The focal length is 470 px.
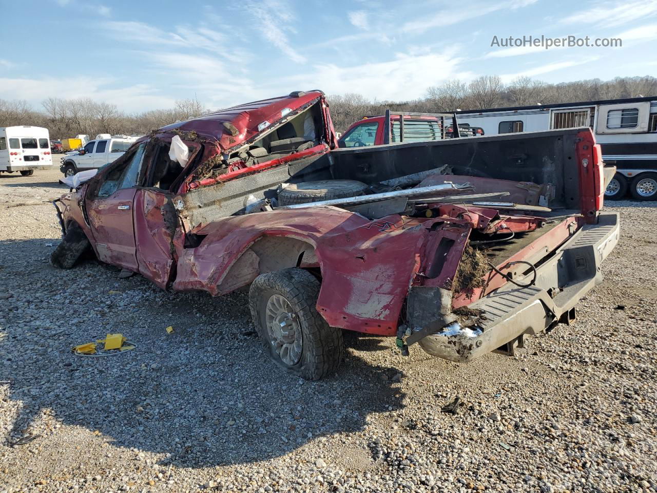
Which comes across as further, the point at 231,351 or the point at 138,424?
the point at 231,351

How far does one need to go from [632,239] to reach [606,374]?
5065 millimetres

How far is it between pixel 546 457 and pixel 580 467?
0.53 feet

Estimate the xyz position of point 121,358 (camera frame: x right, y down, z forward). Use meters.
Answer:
(-1.69, 0.92, 3.85)

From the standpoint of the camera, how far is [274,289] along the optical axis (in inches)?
133

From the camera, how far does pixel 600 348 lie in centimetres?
370

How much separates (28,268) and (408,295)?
6.12 meters

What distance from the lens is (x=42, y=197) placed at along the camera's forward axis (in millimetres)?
15406

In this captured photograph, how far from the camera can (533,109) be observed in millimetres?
14070

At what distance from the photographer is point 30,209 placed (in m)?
12.6

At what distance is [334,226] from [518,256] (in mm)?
1196

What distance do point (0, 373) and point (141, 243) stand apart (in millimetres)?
1733

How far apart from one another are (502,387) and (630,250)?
15.5 feet

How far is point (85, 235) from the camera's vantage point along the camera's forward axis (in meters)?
6.50

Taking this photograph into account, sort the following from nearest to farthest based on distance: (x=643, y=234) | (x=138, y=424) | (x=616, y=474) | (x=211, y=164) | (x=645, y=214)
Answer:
1. (x=616, y=474)
2. (x=138, y=424)
3. (x=211, y=164)
4. (x=643, y=234)
5. (x=645, y=214)

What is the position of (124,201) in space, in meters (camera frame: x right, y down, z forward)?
(-2.20, -0.49, 5.09)

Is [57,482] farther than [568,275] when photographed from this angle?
No

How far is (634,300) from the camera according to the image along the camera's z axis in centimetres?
468

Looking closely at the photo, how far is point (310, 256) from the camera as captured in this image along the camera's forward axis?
3.42 m

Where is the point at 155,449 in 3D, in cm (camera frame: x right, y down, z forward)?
(-99, 116, 271)

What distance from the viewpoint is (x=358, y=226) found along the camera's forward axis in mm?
2969

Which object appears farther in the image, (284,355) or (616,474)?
(284,355)

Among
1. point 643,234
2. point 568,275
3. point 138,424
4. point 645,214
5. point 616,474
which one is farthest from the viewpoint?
point 645,214
